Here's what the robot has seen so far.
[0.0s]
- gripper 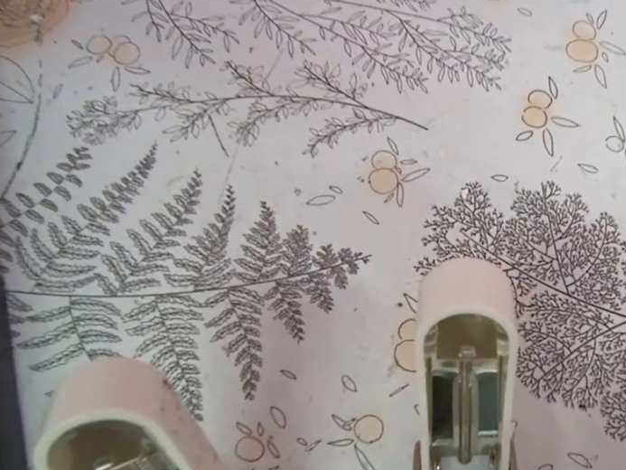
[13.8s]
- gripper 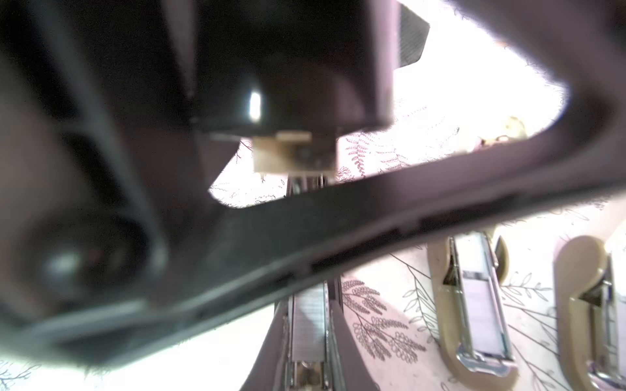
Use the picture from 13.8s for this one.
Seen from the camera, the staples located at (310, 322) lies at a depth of 3.1 inches.
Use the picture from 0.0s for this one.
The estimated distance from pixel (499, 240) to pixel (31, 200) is 6.0 inches.
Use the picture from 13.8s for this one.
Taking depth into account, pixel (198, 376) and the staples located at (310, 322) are 3.1 inches apart.
